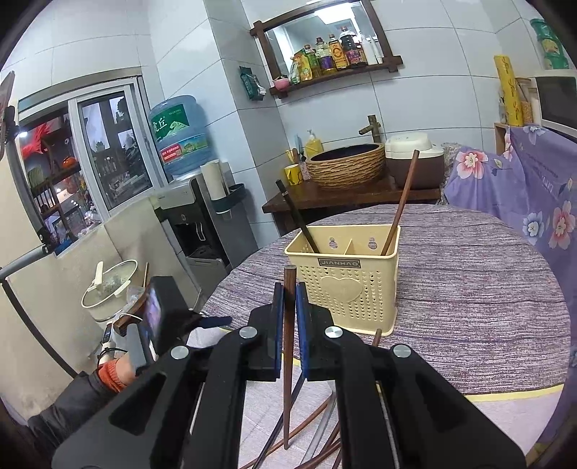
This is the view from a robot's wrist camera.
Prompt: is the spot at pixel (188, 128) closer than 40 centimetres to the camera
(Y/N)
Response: N

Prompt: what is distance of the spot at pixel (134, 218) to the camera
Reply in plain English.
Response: Measured from the camera, the spot at pixel (134, 218) is 92.3 centimetres away.

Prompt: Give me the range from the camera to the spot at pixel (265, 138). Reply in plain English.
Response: Looking through the camera, the spot at pixel (265, 138) is about 109.7 centimetres away.

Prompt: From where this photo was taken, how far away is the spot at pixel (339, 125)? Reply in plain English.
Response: From where the picture was taken, the spot at pixel (339, 125) is about 113.1 centimetres away.

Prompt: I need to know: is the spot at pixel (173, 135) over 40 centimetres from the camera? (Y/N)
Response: Y

